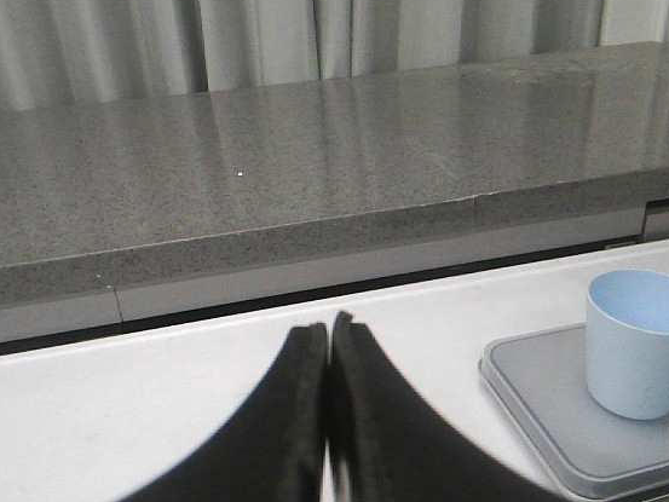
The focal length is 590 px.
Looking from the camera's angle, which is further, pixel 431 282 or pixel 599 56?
pixel 599 56

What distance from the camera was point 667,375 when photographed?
38.8 cm

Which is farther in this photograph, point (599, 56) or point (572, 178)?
point (599, 56)

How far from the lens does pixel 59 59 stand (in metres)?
1.046

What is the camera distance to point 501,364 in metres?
0.476

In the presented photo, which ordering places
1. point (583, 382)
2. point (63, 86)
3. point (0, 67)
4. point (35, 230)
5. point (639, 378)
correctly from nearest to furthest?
point (639, 378) < point (583, 382) < point (35, 230) < point (0, 67) < point (63, 86)

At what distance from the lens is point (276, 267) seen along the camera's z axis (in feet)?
2.005

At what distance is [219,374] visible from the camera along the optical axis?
53.9cm

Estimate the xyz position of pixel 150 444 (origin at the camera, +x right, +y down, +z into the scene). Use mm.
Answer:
(-144, 151, 472)

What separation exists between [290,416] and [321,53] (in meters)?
1.129

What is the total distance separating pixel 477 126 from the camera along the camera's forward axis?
0.818m

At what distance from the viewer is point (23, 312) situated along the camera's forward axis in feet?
1.875

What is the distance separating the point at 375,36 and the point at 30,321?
33.01 inches

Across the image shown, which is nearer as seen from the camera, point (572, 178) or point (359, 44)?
point (572, 178)

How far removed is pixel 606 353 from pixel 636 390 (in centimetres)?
3.0

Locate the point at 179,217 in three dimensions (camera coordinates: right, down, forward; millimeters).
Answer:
(-161, -35, 616)

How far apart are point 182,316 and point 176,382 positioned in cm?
9.8

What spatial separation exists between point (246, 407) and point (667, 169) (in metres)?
0.688

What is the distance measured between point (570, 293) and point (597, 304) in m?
0.207

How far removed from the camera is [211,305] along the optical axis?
2.020ft

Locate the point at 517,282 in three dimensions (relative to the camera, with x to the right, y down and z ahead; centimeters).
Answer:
(19.6, 3.3, 64.2)

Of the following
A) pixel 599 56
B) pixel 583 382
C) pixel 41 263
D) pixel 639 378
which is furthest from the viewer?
pixel 599 56

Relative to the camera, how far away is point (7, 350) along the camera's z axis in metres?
0.588
